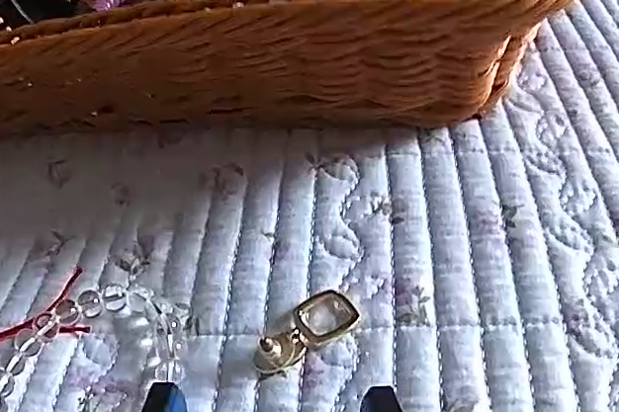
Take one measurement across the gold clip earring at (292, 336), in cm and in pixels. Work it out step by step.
Actual span ≈ 2.9 cm
Edge pixels: (255, 360), (350, 301)
Span in pixels = √((350 - 255)² + (360 - 301)²) = 112 px
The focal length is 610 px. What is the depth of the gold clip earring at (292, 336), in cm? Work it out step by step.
Distance from the camera = focal length · actual span / span in pixels = 610 · 2.9 / 112 = 15.8 cm
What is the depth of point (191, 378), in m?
0.15
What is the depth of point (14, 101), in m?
0.22
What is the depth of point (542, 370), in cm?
13.2
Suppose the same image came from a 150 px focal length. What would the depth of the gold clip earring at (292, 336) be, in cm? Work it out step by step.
Distance from the camera = focal length · actual span / span in pixels = 150 · 2.9 / 112 = 3.9 cm
